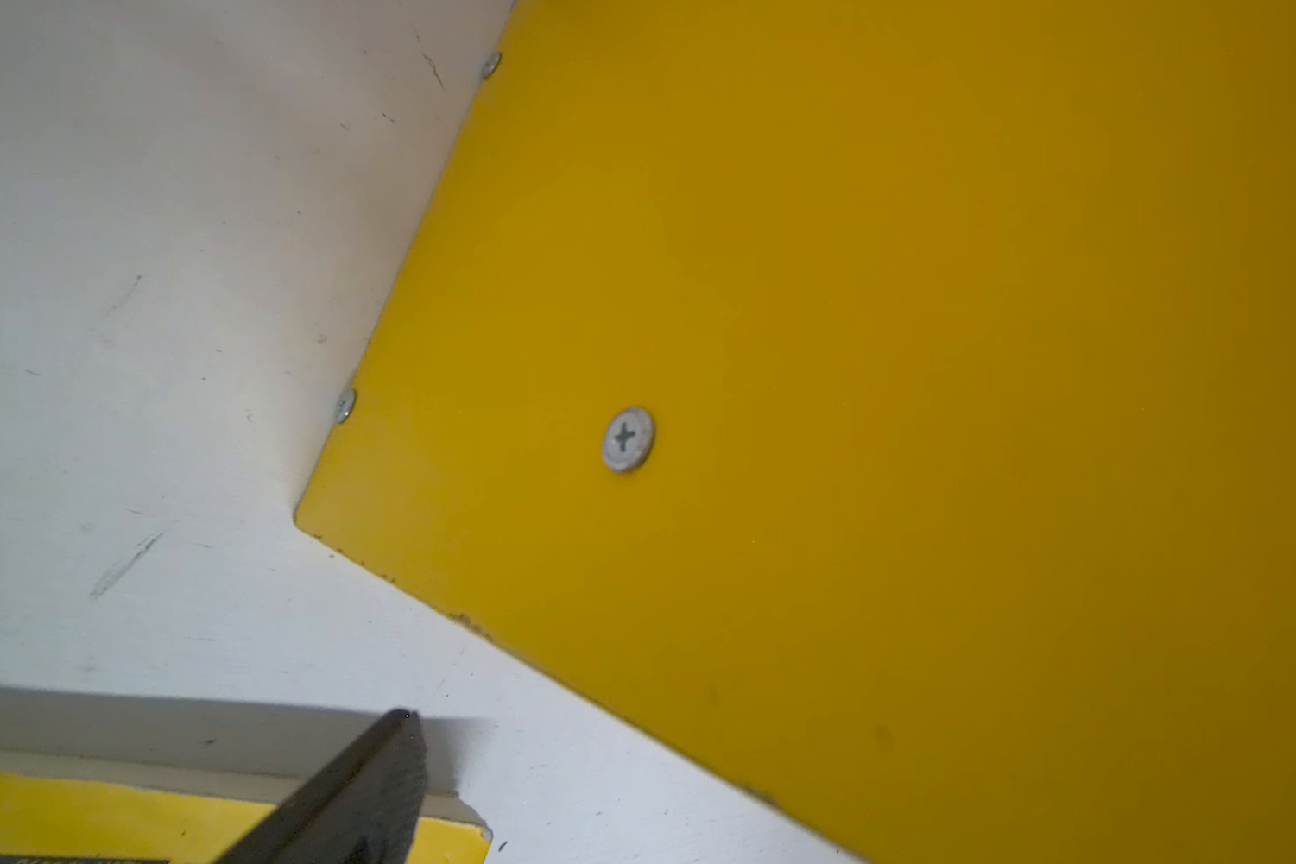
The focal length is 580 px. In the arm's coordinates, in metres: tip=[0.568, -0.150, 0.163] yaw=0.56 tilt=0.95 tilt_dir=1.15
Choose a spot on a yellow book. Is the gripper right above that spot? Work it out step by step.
Yellow book: at (34, 843)
Where the gripper would land: (358, 574)
Offset right in the image: about -0.071 m
Offset up in the image: about -0.039 m
Image right, in the arm's axes = (cos(yaw), sin(yaw)) = (cos(0.56), sin(0.56)) = (0.847, 0.531)
Image up, in the arm's axes = (-sin(yaw), cos(yaw)) = (-0.531, 0.847)
Move = offset right * image right + offset up * image up = -0.071 * (0.847, 0.531) + (-0.039) * (-0.531, 0.847) = (-0.039, -0.071) m
New position = tip + move = (0.568, -0.150) + (-0.039, -0.071) = (0.529, -0.221) m
Length of the move = sqrt((-0.039)^2 + (-0.071)^2) = 0.081 m
Lined up (within 0.02 m)? 0.081 >= 0.02, so no
